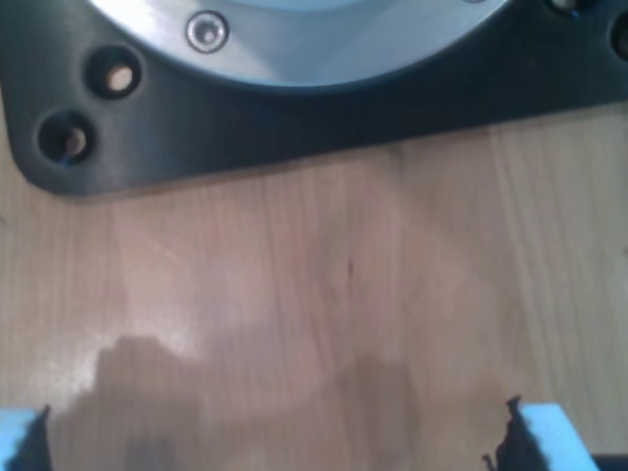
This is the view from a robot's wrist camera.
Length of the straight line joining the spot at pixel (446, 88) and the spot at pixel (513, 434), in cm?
6.8
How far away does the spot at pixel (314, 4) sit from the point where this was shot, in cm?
12.9
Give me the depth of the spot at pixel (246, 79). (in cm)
15.4
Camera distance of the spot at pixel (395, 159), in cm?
17.5
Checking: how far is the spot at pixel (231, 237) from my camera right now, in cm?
17.4
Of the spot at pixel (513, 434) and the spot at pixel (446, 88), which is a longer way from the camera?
spot at pixel (446, 88)
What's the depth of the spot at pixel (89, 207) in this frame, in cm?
17.4
